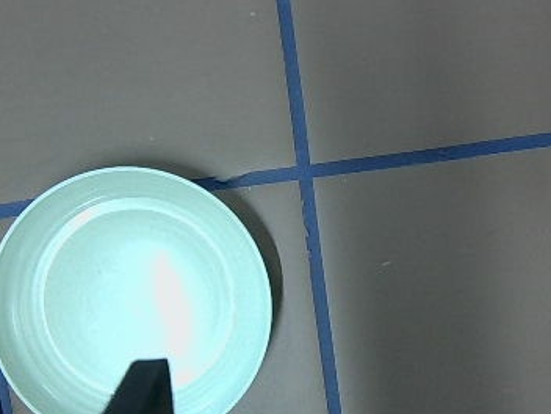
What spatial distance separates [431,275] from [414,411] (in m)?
0.10

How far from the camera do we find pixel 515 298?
1.706 feet

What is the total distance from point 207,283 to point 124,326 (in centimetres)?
6.7

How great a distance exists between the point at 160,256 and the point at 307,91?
0.16 meters

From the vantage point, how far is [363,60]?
1.676 feet

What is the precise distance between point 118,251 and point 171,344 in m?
0.08

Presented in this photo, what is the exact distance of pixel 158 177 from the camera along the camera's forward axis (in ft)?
1.67

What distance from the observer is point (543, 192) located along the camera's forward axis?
1.677ft

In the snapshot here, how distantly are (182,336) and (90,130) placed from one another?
0.16 m

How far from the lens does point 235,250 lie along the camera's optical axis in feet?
1.69

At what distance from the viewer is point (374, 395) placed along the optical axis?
1.751 feet

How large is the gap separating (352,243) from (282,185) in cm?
6.5

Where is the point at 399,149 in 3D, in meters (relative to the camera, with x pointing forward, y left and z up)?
(0.515, -0.088, 0.041)

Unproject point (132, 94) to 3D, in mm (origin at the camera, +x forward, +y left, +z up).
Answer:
(524, 100, 79)

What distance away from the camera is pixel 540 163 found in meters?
0.51

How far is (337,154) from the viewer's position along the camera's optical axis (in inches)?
20.41

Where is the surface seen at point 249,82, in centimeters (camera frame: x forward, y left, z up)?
(51.8, 1.8, 8.8)

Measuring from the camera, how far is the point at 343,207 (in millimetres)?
522
